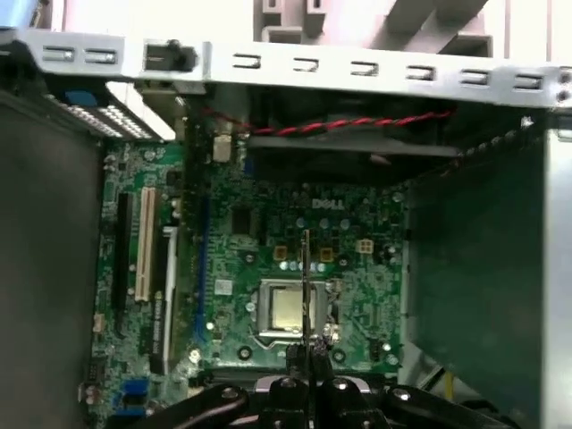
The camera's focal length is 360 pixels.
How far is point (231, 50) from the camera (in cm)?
13.1
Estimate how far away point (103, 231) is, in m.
0.28
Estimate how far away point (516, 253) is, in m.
0.17
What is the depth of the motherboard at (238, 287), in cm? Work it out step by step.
Actual span ~ 24.4 cm
Edge pixels: (97, 281), (401, 294)
Span in pixels = sqrt((401 - 97)**2 + (294 - 281)**2) = 304 px
Depth = focal length * actual span / span in pixels = 360 * 24.4 / 304 = 28.9 cm
